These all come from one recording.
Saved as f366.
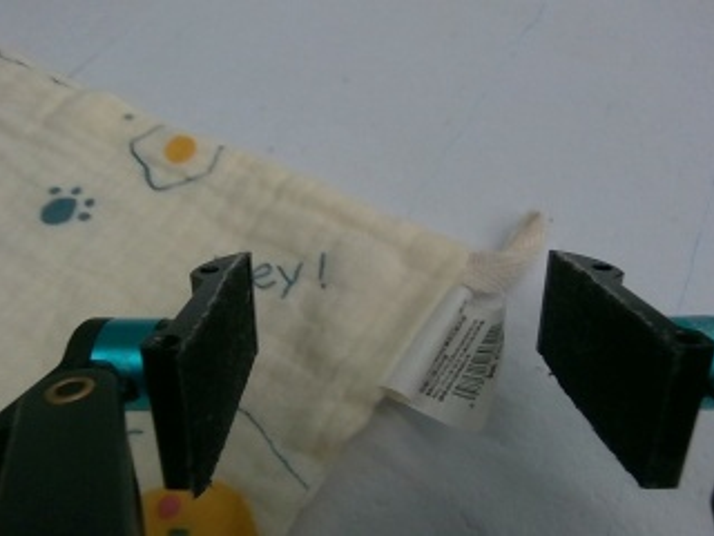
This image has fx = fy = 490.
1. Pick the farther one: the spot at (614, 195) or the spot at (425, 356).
The spot at (614, 195)
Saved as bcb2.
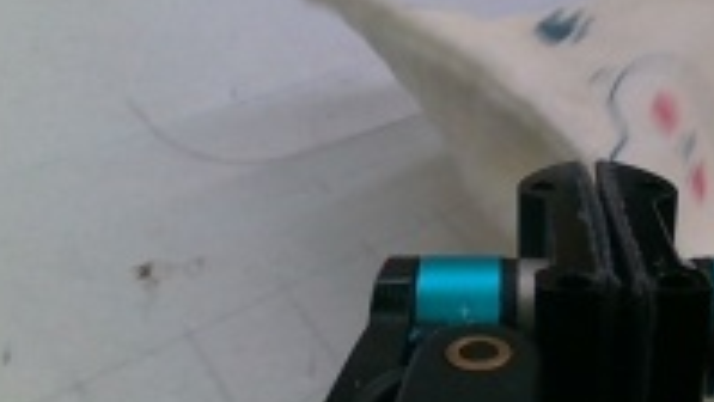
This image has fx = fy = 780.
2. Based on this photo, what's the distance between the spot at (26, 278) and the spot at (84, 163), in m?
0.033 metres
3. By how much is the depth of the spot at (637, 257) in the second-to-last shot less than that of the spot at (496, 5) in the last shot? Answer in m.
0.117 metres
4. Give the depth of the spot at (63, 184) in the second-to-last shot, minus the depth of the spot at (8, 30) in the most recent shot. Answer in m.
-0.075 metres
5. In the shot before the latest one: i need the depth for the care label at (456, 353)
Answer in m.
0.113 metres
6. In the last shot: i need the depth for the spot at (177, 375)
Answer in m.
0.149 metres
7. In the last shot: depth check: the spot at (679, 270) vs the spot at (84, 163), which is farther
The spot at (84, 163)
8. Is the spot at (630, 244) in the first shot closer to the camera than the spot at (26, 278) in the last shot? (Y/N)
Y
